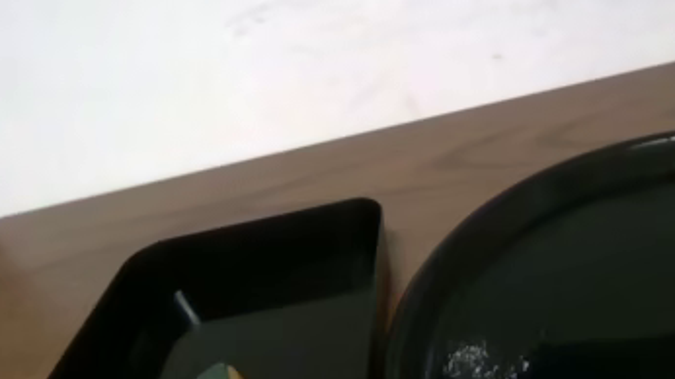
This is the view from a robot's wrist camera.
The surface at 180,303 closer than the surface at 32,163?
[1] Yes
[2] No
1
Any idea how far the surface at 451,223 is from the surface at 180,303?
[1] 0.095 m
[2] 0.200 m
2
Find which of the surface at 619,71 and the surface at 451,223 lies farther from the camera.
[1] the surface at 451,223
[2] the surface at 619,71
2
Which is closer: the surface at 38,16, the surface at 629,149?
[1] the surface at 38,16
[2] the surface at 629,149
2
